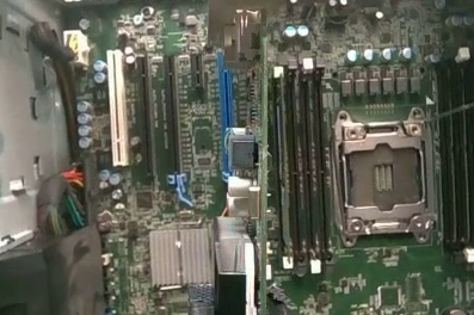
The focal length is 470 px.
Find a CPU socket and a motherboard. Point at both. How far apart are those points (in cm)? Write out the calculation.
CPU socket: at (385, 183), depth ≈ 35.5 cm
Motherboard: at (379, 143), depth ≈ 35.4 cm
Offset in the image plane ≈ 3.0 cm
Depth offset = 35.5 − 35.4 = 0.1 cm
Total distance = √(offset in the image plane² + depth offset²) = √(3.0² + 0.1²) = 3.0 cm
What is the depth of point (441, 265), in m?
0.358
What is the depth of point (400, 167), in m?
0.355
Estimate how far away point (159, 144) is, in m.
0.360
